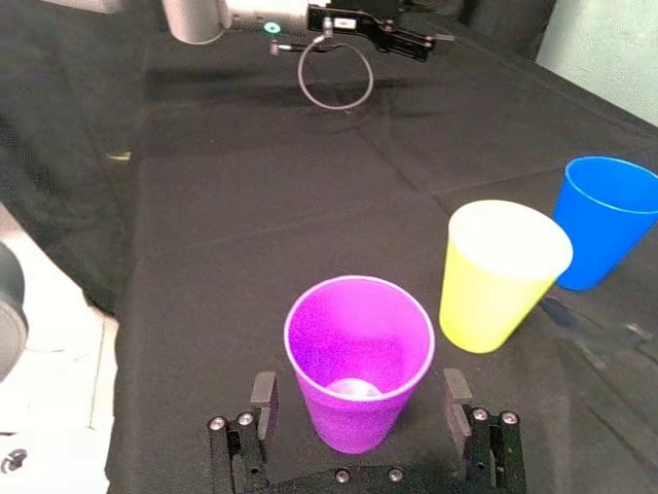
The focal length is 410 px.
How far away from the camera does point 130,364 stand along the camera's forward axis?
0.832 ft

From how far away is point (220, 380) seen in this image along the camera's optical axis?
9.65 inches

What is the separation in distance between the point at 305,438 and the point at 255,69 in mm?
546

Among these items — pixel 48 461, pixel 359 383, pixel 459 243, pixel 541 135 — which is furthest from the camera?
pixel 48 461

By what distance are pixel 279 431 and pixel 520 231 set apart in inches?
6.95

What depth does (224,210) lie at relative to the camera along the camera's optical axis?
362mm

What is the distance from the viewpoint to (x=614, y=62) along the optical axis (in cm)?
80.2

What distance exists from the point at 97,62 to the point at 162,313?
30.04 inches

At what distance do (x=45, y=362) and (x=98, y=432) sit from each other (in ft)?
0.861

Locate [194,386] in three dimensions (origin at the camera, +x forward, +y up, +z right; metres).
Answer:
(0.242, -0.080, -0.083)

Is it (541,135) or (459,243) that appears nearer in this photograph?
(459,243)

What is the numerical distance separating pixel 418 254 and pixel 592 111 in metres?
0.379

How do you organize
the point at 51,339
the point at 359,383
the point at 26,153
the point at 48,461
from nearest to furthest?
the point at 359,383 < the point at 48,461 < the point at 26,153 < the point at 51,339

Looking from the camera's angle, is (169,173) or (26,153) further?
(26,153)

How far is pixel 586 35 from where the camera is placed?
2.781 ft

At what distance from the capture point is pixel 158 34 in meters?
0.713

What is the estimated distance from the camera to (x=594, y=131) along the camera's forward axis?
19.02 inches

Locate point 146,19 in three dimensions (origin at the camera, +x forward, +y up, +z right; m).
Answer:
(0.783, 0.458, -0.364)

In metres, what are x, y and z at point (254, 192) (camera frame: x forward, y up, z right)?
(0.382, 0.057, -0.074)

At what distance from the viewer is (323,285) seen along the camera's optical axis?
0.624 feet

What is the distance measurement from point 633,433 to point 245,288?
10.05 inches

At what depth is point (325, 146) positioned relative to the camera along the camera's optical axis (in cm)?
44.5
